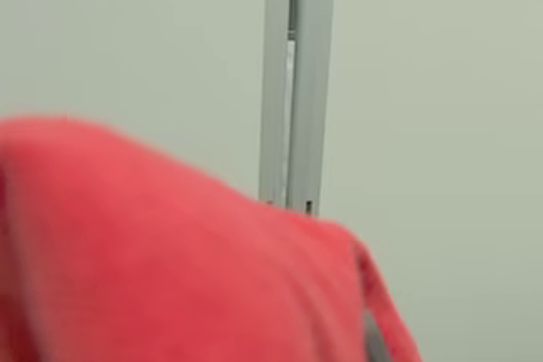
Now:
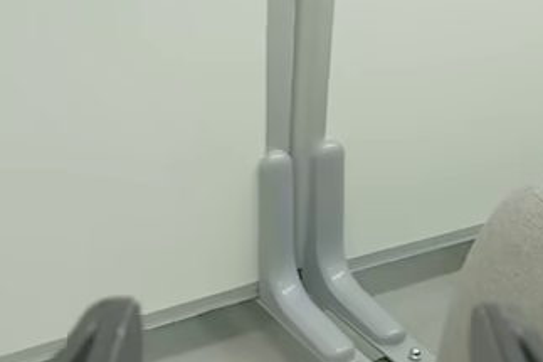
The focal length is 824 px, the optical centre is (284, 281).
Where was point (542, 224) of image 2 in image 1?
out of view
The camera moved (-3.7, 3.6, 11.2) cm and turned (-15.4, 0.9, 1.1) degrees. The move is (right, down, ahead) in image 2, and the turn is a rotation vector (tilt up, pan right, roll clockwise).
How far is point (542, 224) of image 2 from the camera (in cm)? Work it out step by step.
In image 1: out of view, so can't triangulate
Estimated depth ~ 57.9 cm
